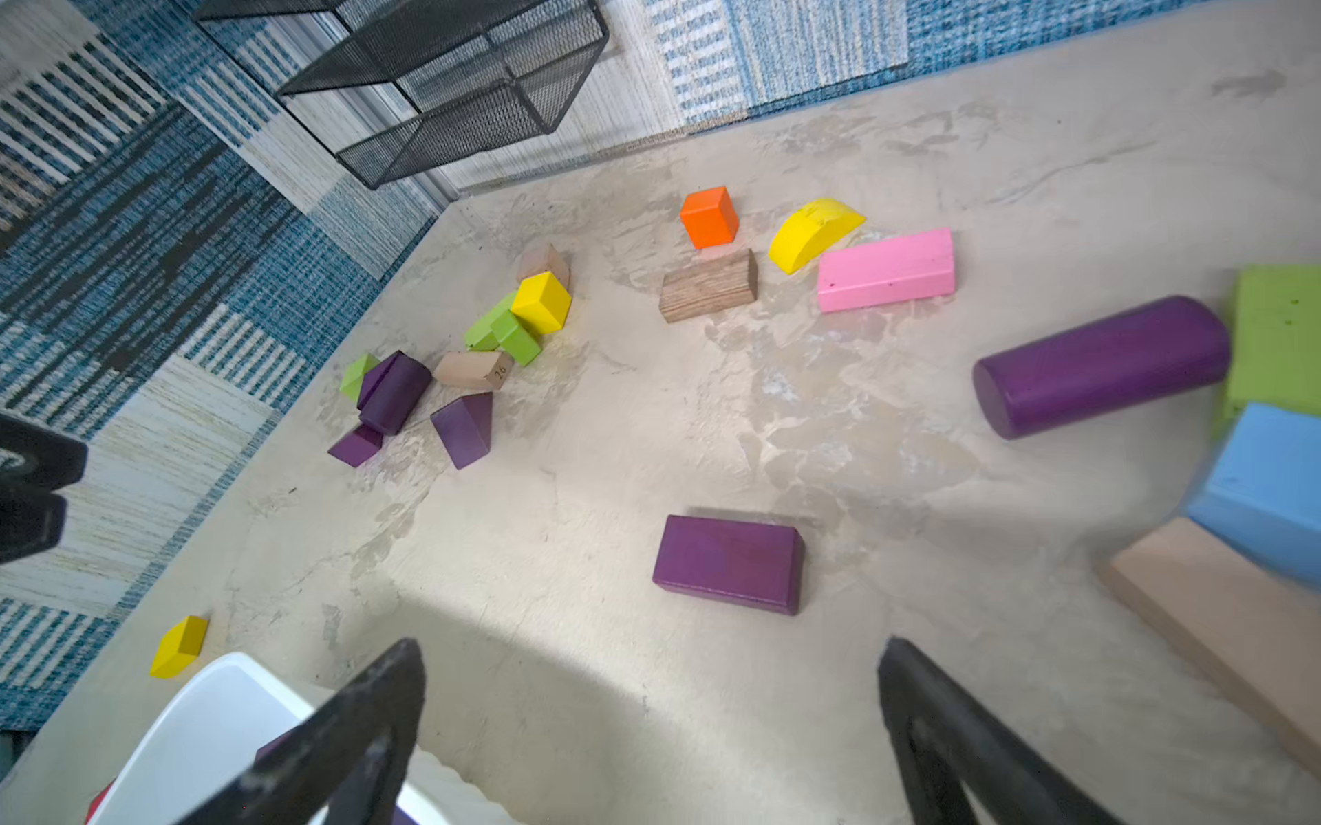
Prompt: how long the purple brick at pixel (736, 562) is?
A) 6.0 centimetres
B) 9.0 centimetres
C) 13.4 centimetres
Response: A

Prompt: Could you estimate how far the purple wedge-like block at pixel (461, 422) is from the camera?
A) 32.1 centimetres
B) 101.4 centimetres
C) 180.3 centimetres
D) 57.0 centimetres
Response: A

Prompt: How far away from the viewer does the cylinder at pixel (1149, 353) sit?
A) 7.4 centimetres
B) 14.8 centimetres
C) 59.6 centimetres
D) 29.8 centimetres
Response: B

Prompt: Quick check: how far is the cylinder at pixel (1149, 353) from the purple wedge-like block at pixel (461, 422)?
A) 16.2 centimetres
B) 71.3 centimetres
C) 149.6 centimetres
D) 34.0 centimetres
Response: D

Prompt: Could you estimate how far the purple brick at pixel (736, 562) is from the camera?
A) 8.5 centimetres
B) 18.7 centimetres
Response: B

